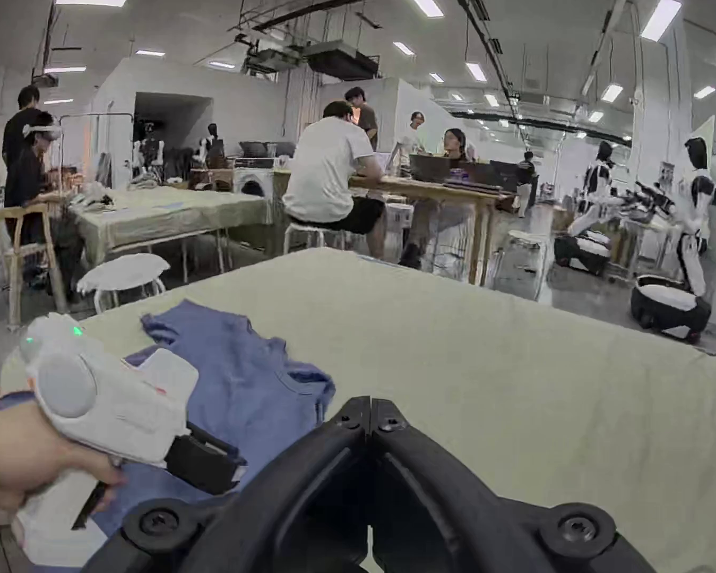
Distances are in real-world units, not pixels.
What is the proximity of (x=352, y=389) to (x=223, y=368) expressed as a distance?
0.714 feet

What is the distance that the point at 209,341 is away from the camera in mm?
533

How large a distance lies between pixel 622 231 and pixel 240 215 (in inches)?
172.02

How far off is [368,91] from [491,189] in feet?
20.349

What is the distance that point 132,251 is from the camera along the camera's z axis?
122.3cm

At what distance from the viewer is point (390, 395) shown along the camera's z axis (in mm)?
467

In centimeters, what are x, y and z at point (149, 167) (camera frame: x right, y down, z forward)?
(-346.1, -188.8, 396.2)

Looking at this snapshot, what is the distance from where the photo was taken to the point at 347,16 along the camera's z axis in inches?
210.34

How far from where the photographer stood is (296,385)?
0.449 meters

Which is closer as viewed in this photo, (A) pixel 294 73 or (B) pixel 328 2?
(B) pixel 328 2

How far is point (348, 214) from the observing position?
5.965ft

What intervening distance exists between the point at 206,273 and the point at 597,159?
13.416ft

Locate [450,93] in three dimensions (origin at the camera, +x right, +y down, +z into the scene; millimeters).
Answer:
(2480, -5255, 6873)

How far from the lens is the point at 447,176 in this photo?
73.34 inches

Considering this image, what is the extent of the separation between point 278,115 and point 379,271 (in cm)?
735.0

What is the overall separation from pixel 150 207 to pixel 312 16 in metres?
7.096

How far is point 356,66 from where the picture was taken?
5.610m

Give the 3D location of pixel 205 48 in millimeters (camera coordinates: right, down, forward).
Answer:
(-3477, -5133, 4716)

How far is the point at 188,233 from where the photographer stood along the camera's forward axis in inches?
57.68

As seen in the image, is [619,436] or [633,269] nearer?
[619,436]

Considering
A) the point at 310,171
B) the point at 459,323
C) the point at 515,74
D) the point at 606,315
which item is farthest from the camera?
the point at 515,74

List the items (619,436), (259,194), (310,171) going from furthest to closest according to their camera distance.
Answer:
(259,194)
(310,171)
(619,436)
